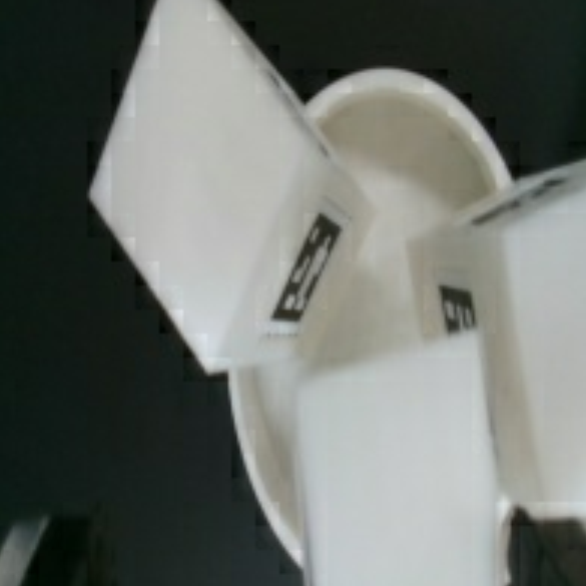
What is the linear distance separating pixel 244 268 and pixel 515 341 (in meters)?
0.056

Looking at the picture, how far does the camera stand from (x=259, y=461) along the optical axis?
0.551ft

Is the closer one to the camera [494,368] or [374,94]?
[494,368]

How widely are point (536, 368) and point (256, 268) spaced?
5.8 centimetres

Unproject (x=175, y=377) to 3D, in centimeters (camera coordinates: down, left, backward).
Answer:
(2.1, 5.1, -20.5)

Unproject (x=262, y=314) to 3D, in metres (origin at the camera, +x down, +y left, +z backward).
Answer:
(0.003, 0.007, -0.115)

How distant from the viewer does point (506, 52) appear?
6.74 inches

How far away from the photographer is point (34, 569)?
7.2cm

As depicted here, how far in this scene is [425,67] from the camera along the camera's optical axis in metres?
0.177

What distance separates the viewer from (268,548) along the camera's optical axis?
0.659ft

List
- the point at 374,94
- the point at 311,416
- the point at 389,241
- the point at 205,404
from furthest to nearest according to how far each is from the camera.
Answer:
1. the point at 205,404
2. the point at 389,241
3. the point at 374,94
4. the point at 311,416

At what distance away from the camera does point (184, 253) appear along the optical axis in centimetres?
10.2

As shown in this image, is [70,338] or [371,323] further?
[70,338]

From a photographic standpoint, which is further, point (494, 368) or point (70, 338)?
point (70, 338)

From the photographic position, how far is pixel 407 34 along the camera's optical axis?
0.177 metres

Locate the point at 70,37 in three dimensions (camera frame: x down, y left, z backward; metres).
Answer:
(-0.062, 0.096, -0.205)

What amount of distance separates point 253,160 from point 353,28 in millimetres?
97

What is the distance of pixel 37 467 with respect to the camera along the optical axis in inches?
8.71

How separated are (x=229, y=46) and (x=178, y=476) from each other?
137 millimetres

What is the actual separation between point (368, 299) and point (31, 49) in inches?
6.25

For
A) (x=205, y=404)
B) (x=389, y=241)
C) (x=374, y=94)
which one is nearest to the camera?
(x=374, y=94)

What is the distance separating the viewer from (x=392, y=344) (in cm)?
18.4

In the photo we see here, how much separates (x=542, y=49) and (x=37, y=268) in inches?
8.37
